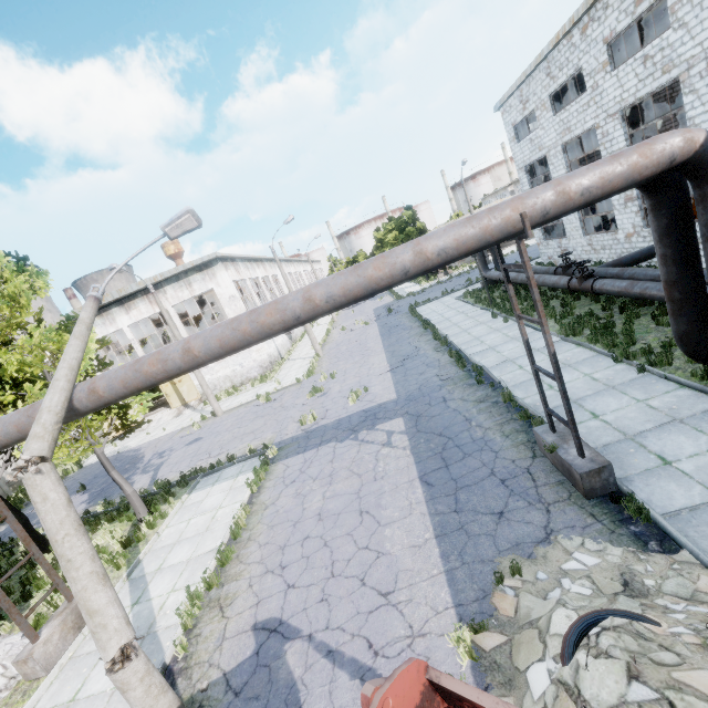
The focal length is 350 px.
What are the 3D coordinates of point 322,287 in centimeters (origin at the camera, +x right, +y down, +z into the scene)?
(-50, -106, 562)

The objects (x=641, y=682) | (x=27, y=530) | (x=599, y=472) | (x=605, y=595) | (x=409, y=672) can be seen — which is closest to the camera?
(x=409, y=672)

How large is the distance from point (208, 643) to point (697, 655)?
7425mm

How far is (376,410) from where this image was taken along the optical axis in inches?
540

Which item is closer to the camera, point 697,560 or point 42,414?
point 697,560

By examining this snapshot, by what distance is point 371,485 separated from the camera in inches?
370

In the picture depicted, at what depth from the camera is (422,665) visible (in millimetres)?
2289

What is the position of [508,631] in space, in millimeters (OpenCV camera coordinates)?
(2129, 3822, 4883)

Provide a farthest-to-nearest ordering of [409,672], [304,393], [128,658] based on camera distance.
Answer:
[304,393] > [128,658] > [409,672]

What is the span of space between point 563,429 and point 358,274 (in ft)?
18.1

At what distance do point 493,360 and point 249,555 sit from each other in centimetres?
1052

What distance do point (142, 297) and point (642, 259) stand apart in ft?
103

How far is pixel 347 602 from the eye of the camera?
6.38 m

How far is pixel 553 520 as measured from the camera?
6.26m

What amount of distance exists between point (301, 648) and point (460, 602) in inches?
109

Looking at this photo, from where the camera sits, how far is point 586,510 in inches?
243

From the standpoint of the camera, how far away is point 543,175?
22094 mm

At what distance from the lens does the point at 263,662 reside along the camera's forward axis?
5957 millimetres

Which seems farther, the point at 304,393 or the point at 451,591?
the point at 304,393

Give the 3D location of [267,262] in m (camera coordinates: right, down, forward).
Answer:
(-10.00, -10.51, 40.78)

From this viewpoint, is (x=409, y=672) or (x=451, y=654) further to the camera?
(x=451, y=654)

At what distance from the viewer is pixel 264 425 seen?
1750 cm

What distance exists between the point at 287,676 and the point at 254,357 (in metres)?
24.5
